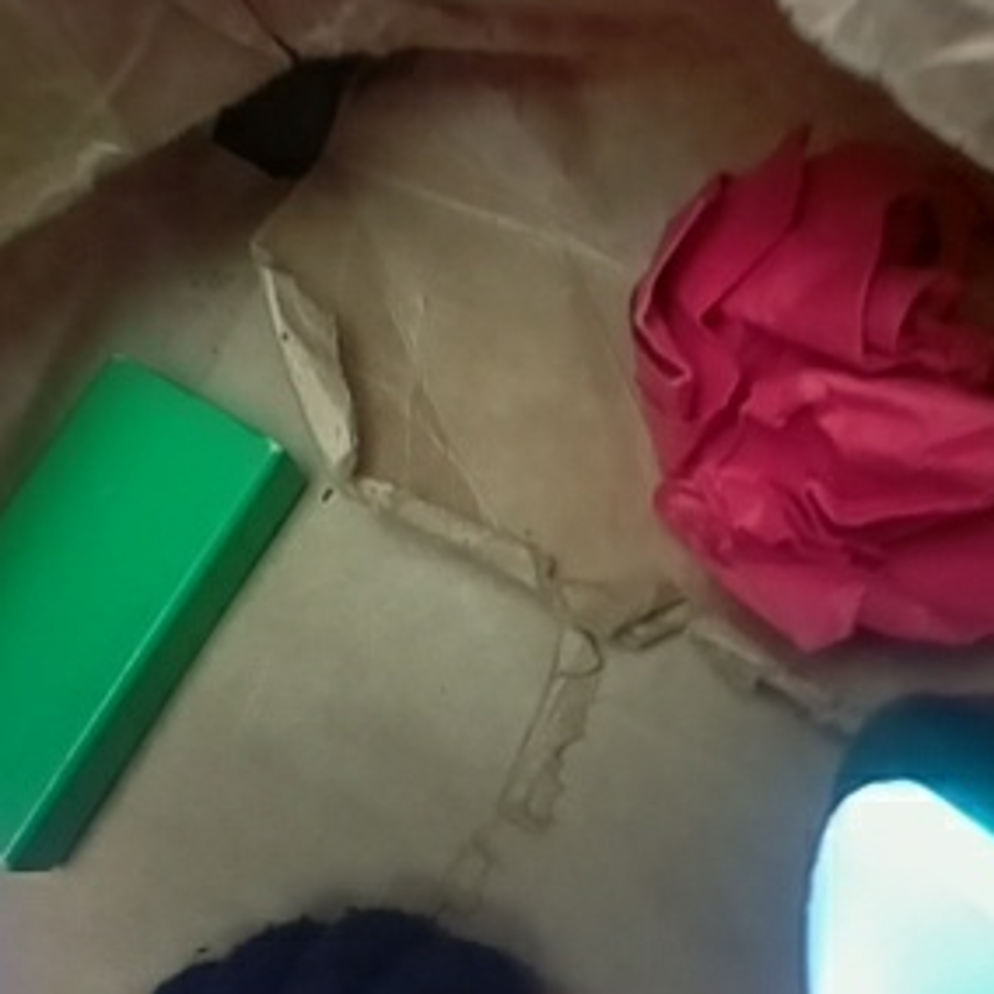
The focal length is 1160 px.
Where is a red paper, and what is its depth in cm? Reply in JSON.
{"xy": [869, 470], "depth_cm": 12.3}
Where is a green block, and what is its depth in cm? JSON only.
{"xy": [36, 677], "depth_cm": 14.4}
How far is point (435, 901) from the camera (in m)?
0.142
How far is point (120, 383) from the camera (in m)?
0.157
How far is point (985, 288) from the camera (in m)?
0.155
